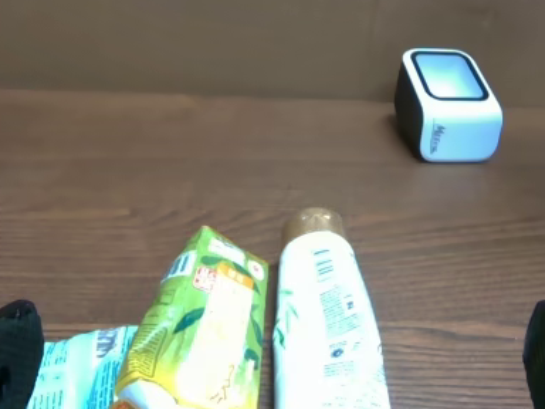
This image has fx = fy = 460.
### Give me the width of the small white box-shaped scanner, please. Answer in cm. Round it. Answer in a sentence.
The width of the small white box-shaped scanner is 11 cm.

